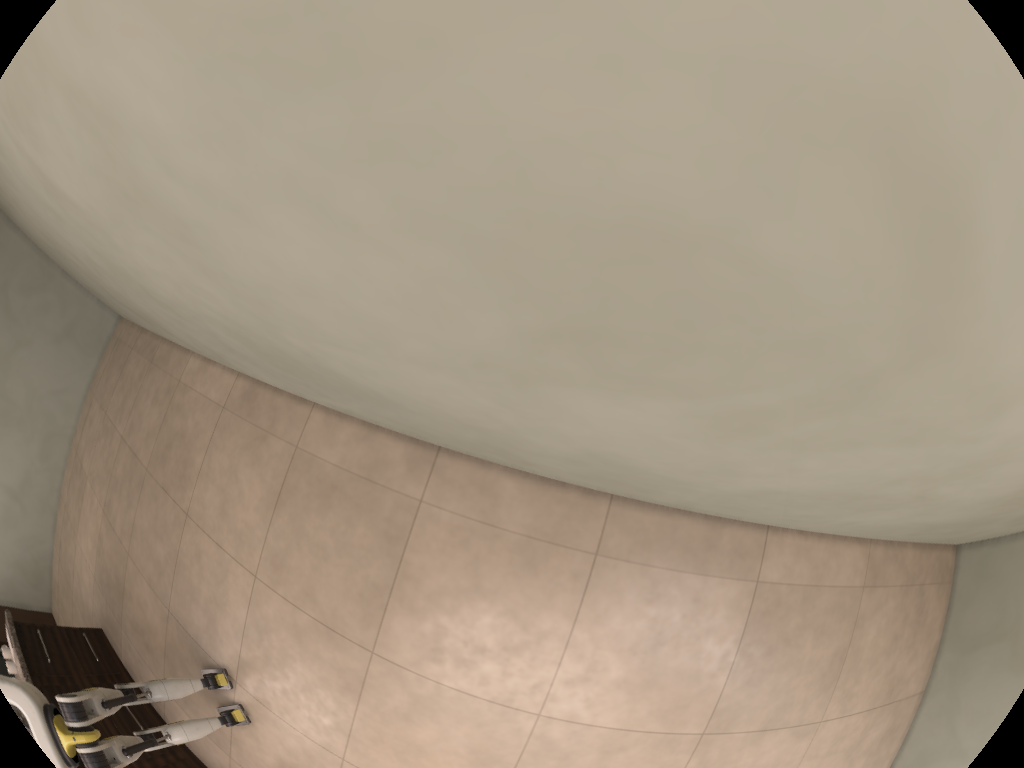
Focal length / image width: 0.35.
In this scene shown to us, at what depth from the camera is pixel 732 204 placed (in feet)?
0.446

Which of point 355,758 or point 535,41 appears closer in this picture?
point 535,41

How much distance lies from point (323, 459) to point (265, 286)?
3.350 feet

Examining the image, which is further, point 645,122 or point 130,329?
point 130,329

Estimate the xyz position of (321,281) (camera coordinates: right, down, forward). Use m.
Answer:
(-0.205, -0.110, 0.339)

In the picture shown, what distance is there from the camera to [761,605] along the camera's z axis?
85.0 centimetres

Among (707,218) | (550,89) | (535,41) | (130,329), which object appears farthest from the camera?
(130,329)

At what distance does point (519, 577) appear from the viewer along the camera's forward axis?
101.2 centimetres

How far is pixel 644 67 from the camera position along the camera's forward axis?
0.093m

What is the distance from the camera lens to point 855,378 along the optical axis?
0.654ft

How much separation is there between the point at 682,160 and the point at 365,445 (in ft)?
4.312

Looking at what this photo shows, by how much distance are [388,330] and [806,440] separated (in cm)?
52.5

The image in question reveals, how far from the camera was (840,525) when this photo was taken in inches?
28.23

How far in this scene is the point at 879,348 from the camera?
0.160m

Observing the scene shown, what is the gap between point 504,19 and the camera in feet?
0.289

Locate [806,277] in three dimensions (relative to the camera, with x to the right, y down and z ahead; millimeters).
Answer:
(168, -61, 151)

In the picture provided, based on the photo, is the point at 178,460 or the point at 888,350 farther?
the point at 178,460

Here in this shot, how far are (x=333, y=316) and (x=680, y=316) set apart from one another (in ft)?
1.311

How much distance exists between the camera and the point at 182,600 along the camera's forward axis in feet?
3.299

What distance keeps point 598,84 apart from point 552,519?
3.664ft

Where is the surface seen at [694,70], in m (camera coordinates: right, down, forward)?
(0.069, -0.119, 0.086)

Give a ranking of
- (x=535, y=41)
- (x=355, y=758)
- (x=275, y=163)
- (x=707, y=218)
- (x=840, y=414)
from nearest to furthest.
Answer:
(x=535, y=41)
(x=707, y=218)
(x=275, y=163)
(x=840, y=414)
(x=355, y=758)

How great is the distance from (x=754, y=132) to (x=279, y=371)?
1.203 m
